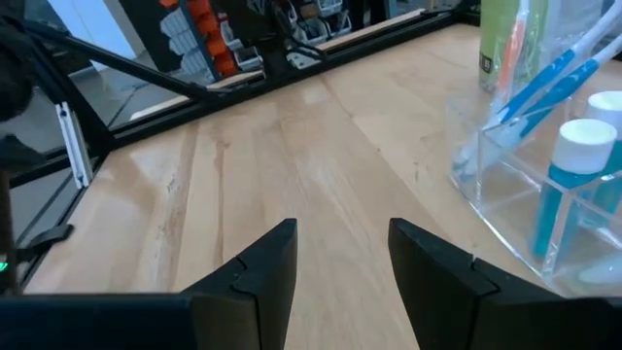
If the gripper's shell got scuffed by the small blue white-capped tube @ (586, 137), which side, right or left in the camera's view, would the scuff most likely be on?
right
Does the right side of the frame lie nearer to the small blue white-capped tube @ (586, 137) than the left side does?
yes
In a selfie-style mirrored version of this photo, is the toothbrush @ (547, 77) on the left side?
yes
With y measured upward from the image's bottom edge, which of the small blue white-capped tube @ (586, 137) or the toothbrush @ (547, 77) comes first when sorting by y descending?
the toothbrush
